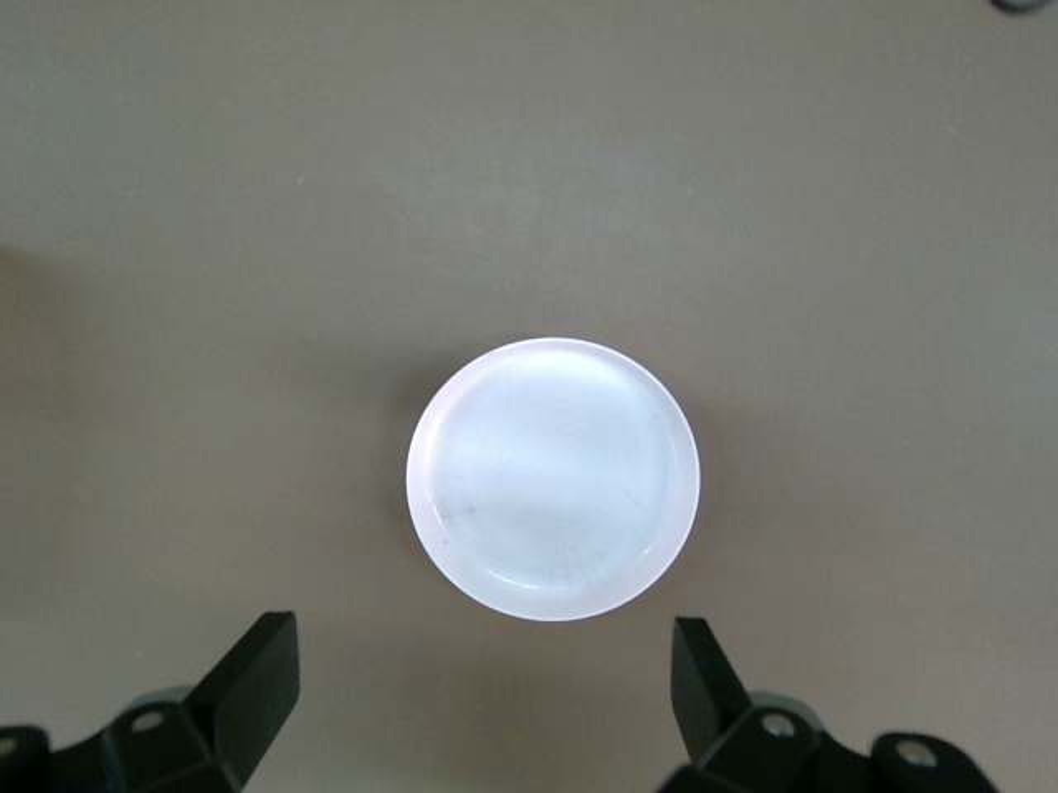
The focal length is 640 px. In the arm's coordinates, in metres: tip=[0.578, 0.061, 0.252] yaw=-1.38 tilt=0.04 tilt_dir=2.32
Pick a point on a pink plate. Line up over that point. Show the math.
Pink plate: at (554, 479)
Going straight down, the gripper lands at: (524, 438)
Gap right in the picture ≈ 0.019 m
Gap up in the picture ≈ -0.028 m
Picture right, in the arm's axes = (cos(yaw), sin(yaw)) = (cos(-1.38), sin(-1.38)) = (0.190, -0.982)
Picture up, in the arm's axes = (-sin(yaw), cos(yaw)) = (0.982, 0.190)
Move = gap right * picture right + gap up * picture up = 0.019 * (0.190, -0.982) + (-0.028) * (0.982, 0.190) = (-0.024, -0.024) m
New position = tip + move = (0.578, 0.061) + (-0.024, -0.024) = (0.554, 0.037) m
Distance to move = sqrt((-0.024)^2 + (-0.024)^2) = 0.034 m
Lined up already (within 0.02 m)? 0.034 >= 0.02, so no
